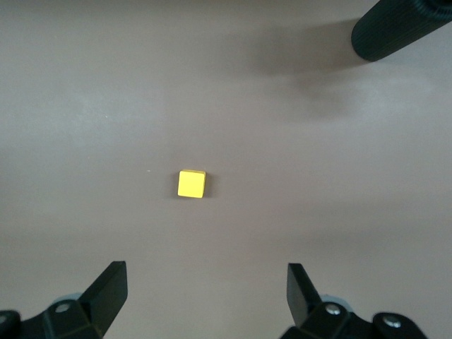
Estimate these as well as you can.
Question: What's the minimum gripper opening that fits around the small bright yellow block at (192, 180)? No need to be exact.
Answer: 5 centimeters

